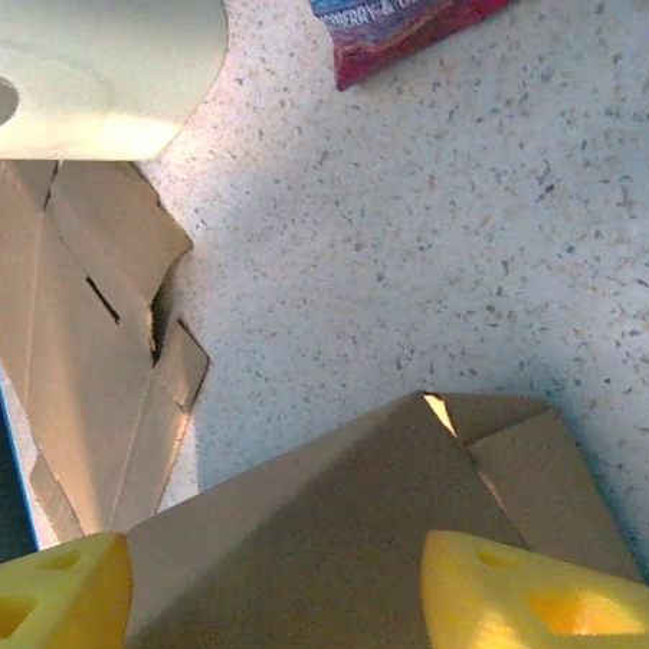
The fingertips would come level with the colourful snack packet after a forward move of 5.7 inches.
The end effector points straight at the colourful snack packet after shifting 1.3 inches to the right and 3.3 inches up.
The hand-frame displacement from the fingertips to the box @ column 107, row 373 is 5.2 inches to the left, 5.8 inches down and 13.1 inches forward.
